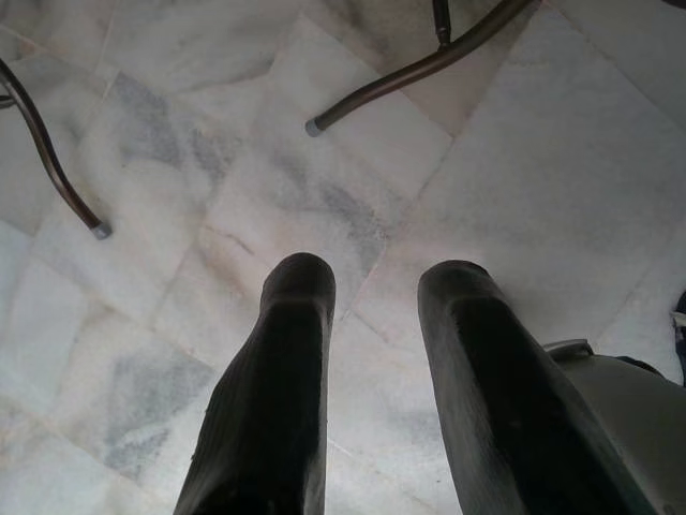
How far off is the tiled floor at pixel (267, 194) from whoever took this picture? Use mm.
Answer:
Somewhere near 689mm.
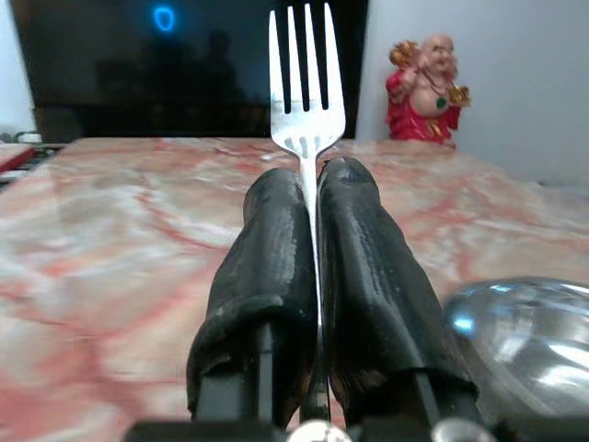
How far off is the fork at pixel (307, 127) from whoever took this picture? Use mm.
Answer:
Somewhere near 116mm.
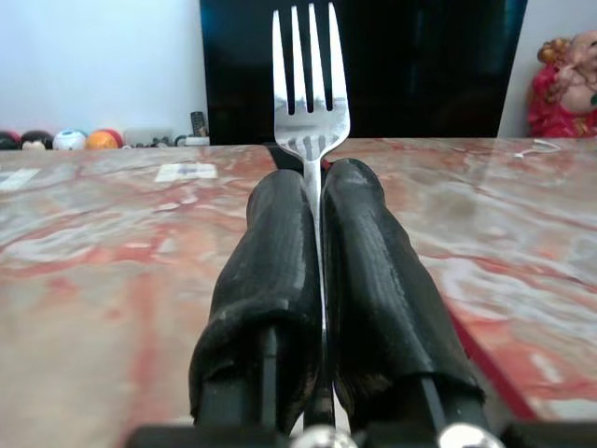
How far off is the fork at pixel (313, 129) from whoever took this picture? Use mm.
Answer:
Somewhere near 116mm.
